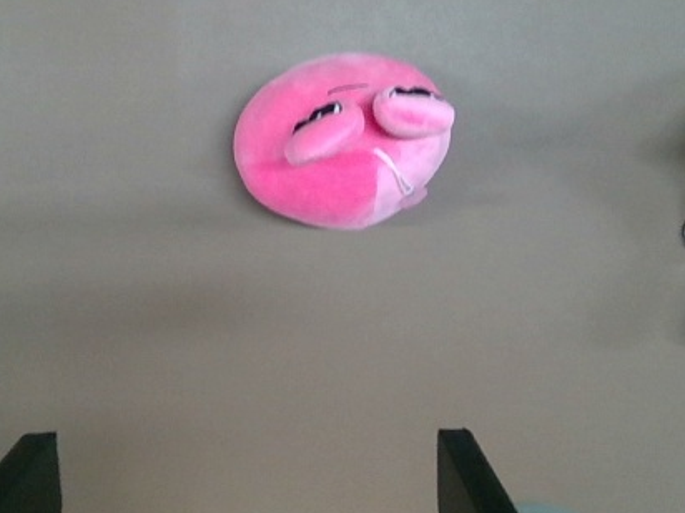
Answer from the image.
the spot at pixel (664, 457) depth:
29.8 inches.
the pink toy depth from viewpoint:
19.5 inches.
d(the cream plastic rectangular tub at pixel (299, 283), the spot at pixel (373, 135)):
No cream plastic rectangular tub in this image.
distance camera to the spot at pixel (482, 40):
24.8 inches.
